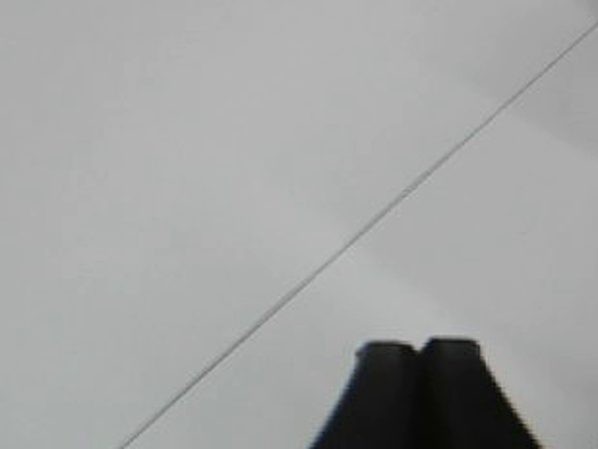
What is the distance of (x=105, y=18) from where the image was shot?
90.6cm

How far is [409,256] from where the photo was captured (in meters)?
0.642

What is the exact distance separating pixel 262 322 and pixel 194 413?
7.1cm

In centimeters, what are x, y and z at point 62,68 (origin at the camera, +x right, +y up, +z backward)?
(-20.8, 14.0, -87.8)

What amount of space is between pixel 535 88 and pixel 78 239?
0.360m

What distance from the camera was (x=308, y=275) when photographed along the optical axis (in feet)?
2.159

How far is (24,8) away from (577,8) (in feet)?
1.747

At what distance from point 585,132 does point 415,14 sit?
202mm

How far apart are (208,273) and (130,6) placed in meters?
0.339

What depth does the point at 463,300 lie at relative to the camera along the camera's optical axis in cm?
60.8

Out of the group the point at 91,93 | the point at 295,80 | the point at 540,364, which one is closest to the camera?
the point at 540,364

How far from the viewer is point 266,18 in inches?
33.17

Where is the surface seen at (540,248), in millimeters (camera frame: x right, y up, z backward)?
(158, -16, -614)

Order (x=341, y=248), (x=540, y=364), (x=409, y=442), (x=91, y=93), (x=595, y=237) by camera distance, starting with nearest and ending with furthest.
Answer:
(x=409, y=442) < (x=540, y=364) < (x=595, y=237) < (x=341, y=248) < (x=91, y=93)

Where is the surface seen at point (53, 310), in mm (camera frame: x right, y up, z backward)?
(-171, -59, -707)

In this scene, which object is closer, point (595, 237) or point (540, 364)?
point (540, 364)

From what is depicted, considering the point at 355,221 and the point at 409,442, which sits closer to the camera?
the point at 409,442

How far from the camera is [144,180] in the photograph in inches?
29.97

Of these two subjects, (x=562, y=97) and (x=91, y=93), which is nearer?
(x=562, y=97)

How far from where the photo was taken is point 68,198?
0.773 m

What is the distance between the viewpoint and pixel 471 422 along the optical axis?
9.5 cm

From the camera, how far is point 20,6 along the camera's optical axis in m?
0.955

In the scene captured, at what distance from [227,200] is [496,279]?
8.63 inches
